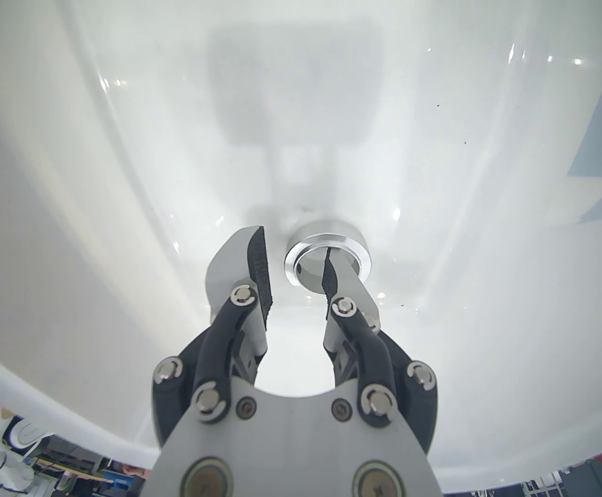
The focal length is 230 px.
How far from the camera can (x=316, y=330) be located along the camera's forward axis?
18.9cm

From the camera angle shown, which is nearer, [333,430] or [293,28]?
[333,430]

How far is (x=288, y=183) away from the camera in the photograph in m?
0.12

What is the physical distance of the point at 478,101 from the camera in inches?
3.43

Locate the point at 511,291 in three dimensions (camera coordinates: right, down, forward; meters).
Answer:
(0.151, 0.027, 0.147)

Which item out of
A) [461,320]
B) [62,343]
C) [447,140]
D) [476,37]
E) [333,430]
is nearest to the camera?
[333,430]

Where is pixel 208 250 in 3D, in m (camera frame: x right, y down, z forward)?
(-0.054, -0.001, 0.143)

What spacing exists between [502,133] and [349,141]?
6.8 centimetres

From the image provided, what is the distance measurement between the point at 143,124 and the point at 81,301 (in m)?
0.14

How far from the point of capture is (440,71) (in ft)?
0.27

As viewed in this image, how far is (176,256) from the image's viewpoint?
149 millimetres

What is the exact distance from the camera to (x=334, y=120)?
0.10 meters

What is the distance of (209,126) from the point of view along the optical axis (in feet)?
0.33

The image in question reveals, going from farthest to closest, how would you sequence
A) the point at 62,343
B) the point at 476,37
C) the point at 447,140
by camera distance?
the point at 62,343, the point at 447,140, the point at 476,37

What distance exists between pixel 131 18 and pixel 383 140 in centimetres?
11.3

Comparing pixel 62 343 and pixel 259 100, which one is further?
pixel 62 343

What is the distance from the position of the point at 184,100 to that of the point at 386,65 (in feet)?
0.28

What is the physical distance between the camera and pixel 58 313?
138 mm

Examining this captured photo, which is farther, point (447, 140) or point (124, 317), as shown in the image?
point (124, 317)

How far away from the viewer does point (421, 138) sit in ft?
0.32

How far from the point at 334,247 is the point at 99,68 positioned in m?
0.14

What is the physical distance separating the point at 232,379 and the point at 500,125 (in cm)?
14.5

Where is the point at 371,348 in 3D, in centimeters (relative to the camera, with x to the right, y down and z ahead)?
(2.6, 3.2, 7.3)
